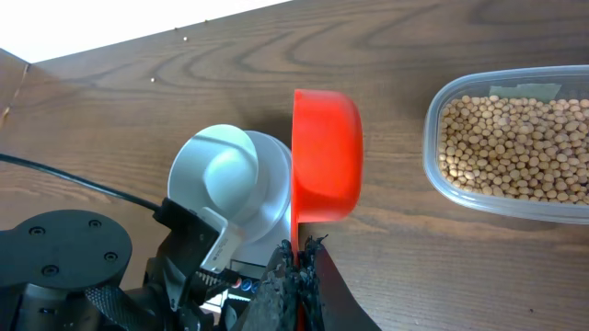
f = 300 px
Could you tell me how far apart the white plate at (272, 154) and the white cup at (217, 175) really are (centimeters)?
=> 7.8 centimetres
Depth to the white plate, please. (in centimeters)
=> 35.3 centimetres
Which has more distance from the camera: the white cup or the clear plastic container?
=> the white cup
